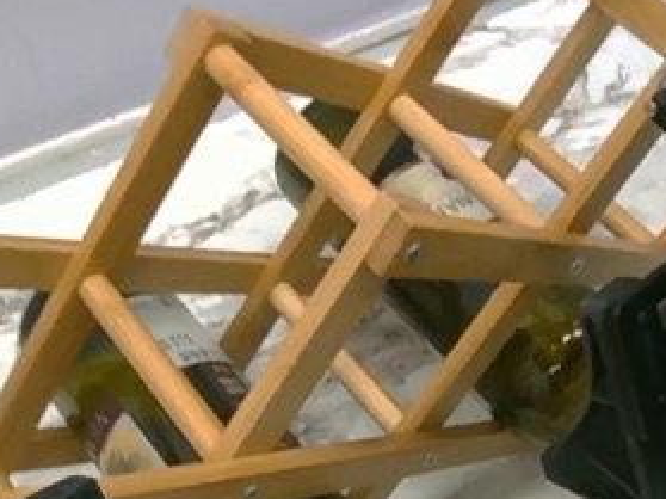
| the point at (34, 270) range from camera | 40.5 centimetres. |
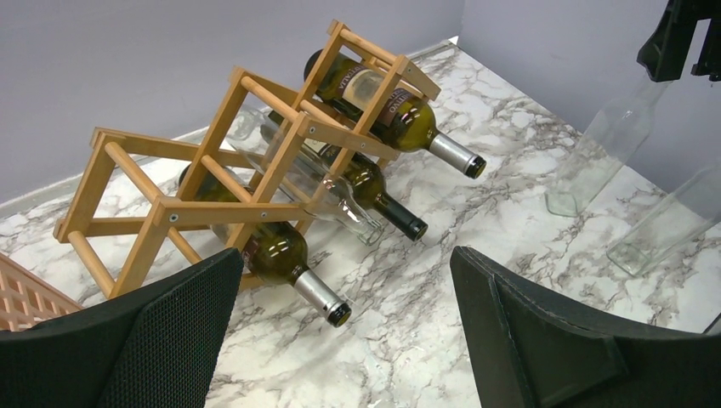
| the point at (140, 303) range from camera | 8.6 centimetres. |
